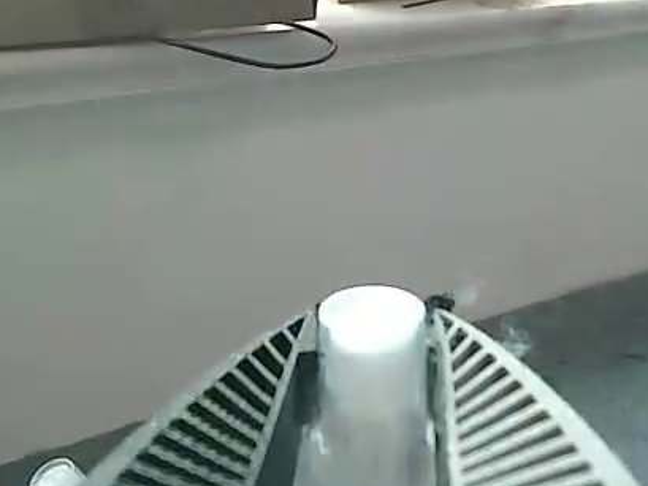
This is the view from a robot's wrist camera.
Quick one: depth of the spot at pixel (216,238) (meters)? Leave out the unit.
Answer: 0.47
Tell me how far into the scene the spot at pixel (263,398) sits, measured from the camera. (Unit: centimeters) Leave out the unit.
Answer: 11
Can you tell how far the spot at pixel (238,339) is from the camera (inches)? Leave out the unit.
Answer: 20
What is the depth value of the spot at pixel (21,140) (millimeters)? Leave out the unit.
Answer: 401
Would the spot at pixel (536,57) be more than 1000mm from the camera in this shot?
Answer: No.
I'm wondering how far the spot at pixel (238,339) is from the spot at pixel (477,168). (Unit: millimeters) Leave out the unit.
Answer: 218
